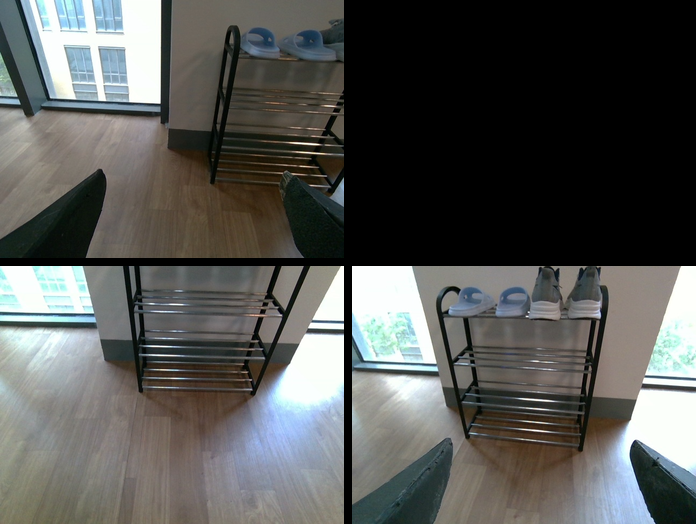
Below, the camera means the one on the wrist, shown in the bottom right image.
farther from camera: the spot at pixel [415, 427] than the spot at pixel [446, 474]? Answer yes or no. yes
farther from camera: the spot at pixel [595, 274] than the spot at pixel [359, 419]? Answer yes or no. no
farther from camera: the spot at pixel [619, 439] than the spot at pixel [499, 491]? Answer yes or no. yes
